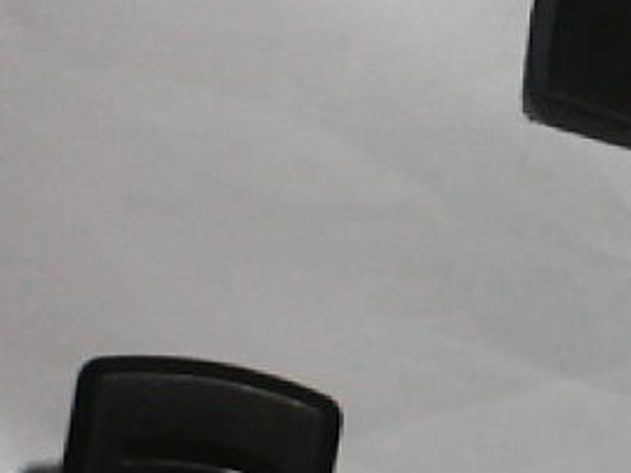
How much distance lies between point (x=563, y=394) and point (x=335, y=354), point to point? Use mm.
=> Roughly 45 millimetres
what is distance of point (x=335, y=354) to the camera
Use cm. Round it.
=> Roughly 23 centimetres
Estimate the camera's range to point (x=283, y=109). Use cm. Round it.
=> Roughly 24 centimetres
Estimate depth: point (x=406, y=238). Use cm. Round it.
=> Roughly 24 centimetres
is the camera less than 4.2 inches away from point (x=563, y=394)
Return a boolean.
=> False
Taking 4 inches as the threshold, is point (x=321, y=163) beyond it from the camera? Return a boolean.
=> True
